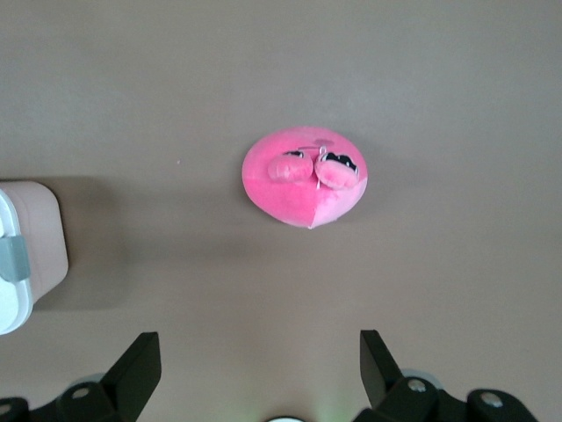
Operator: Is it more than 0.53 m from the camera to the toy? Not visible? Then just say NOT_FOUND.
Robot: No.
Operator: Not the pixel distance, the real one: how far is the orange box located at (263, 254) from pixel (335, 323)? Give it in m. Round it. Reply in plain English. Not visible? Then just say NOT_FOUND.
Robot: NOT_FOUND
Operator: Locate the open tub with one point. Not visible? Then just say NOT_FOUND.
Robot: NOT_FOUND
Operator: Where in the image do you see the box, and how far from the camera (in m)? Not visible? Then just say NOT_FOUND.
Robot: (40, 237), 0.54 m
